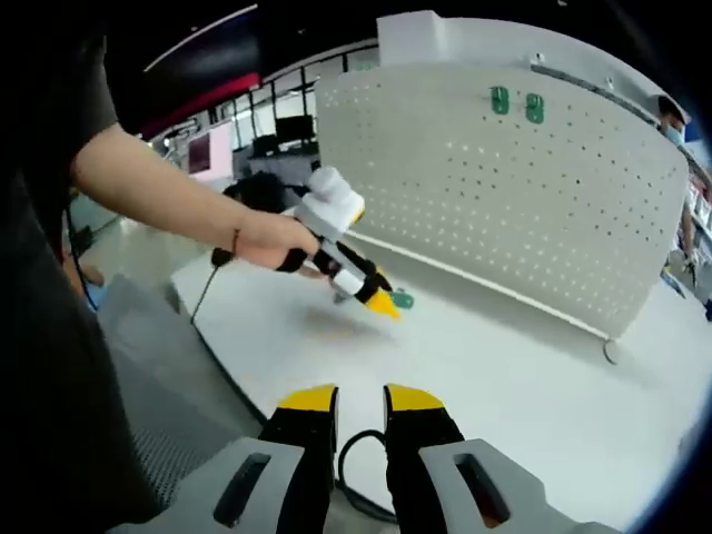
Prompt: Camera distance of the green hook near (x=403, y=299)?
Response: About 35.5 centimeters

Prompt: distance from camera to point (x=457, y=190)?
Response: About 34.1 centimeters

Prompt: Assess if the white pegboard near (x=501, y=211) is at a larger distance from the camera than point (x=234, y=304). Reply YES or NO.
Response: NO

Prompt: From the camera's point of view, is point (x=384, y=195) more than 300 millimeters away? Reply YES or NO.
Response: YES

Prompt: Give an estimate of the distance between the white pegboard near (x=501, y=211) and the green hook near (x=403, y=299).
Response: About 20.9 centimeters

